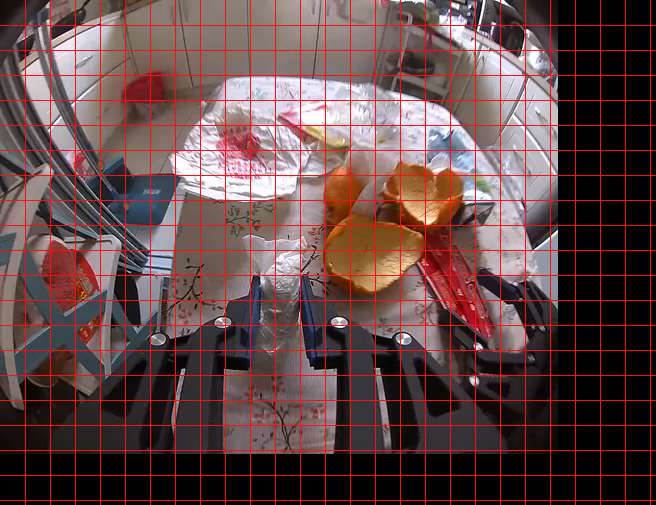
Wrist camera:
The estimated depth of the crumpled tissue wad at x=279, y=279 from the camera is 4 in.
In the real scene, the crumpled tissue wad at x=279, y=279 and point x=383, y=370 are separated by 3 in, point to point.
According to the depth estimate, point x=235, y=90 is 11 in from the camera.
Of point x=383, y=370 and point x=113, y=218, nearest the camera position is point x=383, y=370.
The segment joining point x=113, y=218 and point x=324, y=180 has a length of 20 in.
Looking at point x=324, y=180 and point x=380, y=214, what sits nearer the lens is point x=380, y=214.
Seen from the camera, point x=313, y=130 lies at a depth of 9 in.
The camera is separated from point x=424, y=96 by 31 in.
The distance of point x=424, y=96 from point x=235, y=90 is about 44 in.
